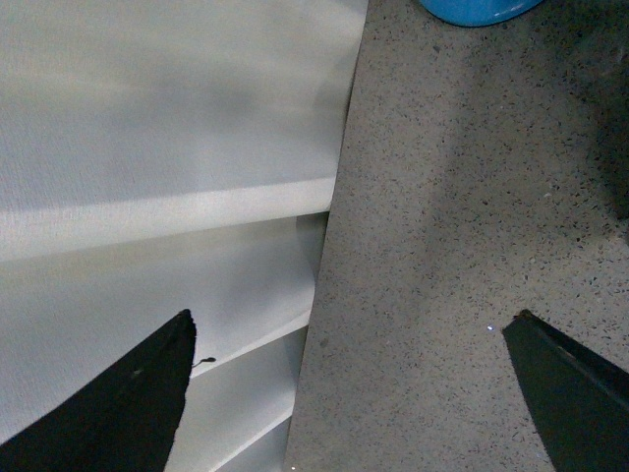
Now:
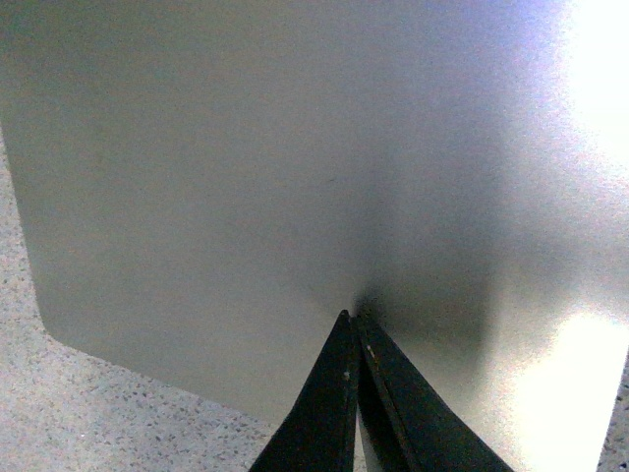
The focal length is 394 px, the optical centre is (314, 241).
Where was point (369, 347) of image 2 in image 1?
on the gripper
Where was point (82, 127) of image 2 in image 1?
out of view
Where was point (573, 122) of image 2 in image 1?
out of view
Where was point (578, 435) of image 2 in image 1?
out of view
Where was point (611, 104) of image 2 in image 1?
out of view
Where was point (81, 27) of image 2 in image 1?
out of view
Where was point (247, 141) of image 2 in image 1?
out of view
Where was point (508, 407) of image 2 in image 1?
out of view
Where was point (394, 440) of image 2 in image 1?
on the gripper
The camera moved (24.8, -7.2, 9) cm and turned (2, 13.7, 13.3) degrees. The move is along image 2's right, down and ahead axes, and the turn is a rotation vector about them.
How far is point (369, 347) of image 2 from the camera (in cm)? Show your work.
Match in image 1: it moves with the camera, so can't triangulate
Estimated depth ≈ 8.1 cm
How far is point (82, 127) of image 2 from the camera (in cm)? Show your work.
Match in image 1: out of view, so can't triangulate
Estimated depth ≈ 13.7 cm
